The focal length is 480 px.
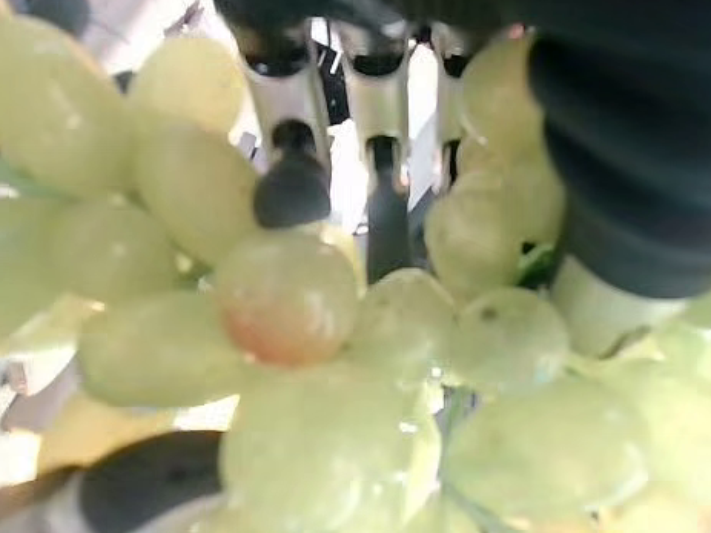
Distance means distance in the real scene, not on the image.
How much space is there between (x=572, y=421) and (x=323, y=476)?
0.134ft

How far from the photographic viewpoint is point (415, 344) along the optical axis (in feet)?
0.262

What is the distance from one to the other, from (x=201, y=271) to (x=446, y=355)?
0.045 m

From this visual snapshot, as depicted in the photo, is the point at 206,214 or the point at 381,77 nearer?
the point at 206,214

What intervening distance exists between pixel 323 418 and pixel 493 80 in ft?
0.206

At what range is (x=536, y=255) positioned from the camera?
0.081 m

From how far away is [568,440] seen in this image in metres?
0.075

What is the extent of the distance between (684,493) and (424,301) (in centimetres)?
6.0

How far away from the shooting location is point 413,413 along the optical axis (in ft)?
0.266

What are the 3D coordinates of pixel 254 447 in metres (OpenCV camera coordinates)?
(-0.016, 0.028, 0.077)

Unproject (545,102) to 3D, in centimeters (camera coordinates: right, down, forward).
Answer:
(2.5, -2.1, 6.1)

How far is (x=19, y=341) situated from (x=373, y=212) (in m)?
0.083

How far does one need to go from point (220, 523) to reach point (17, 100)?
0.074 metres

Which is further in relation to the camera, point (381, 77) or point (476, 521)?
point (381, 77)

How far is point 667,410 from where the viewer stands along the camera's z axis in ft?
0.262

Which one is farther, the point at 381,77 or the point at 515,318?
the point at 381,77

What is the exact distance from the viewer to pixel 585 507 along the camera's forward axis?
0.078 m

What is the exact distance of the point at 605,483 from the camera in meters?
0.075

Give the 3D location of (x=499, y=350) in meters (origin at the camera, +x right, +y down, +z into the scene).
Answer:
(0.023, 0.014, 0.076)

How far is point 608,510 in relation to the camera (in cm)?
8.7

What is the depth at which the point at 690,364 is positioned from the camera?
0.081 metres
